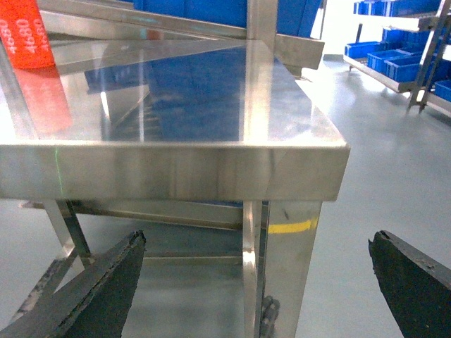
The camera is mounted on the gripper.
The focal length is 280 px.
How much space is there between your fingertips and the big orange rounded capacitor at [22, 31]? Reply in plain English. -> Roughly 397 mm.
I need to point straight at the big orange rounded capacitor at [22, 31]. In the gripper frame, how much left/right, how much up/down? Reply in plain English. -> Move 262 mm to the left and 50 mm up.
